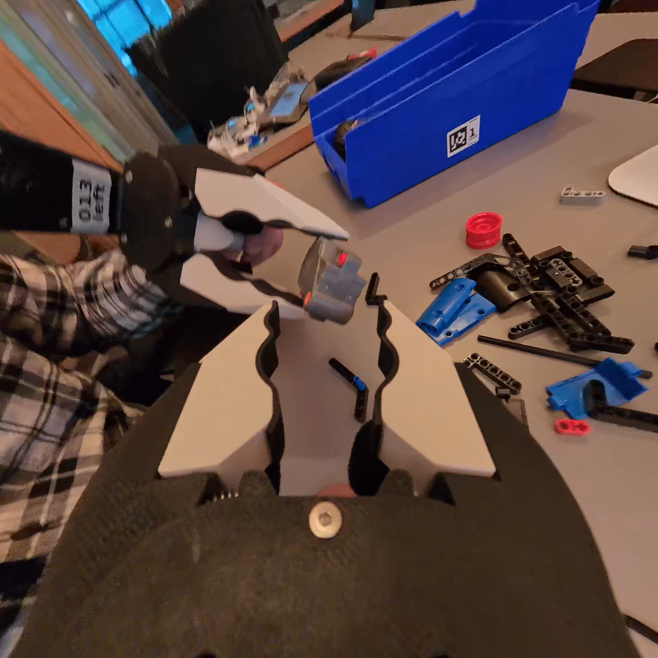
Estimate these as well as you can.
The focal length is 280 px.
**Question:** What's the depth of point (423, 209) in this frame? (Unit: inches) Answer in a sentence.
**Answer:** Relative to the camera, point (423, 209) sits at a depth of 13.5 inches.

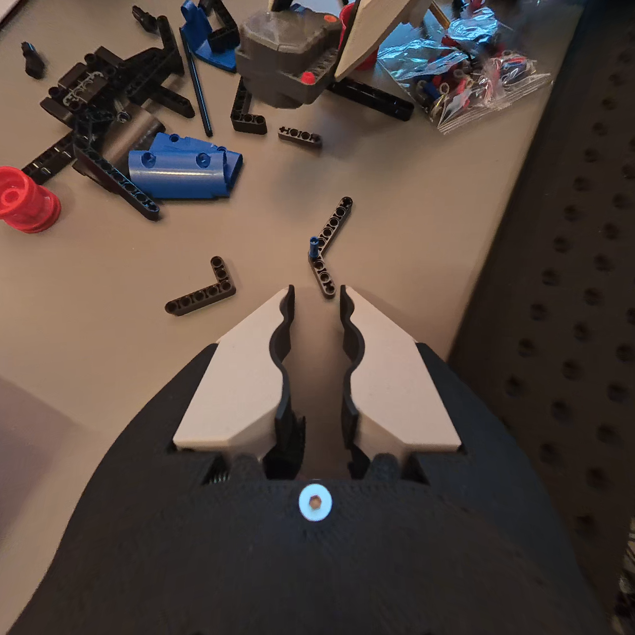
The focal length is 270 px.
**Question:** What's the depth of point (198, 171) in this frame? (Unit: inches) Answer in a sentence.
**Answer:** Relative to the camera, point (198, 171) sits at a depth of 6.3 inches.

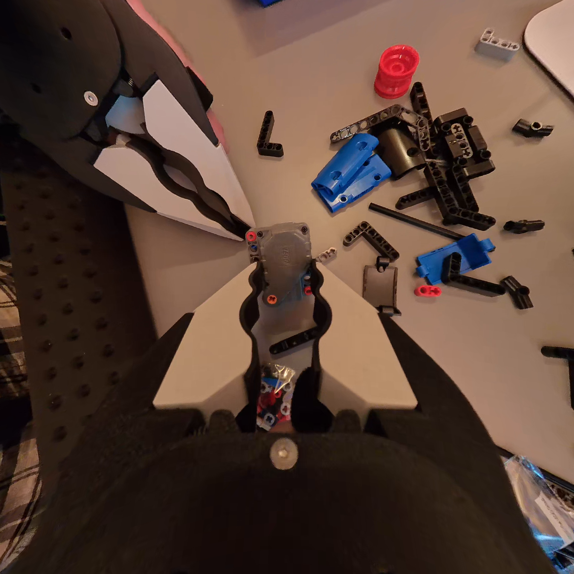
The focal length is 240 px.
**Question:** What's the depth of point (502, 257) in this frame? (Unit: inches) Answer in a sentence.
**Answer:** Relative to the camera, point (502, 257) sits at a depth of 7.0 inches.

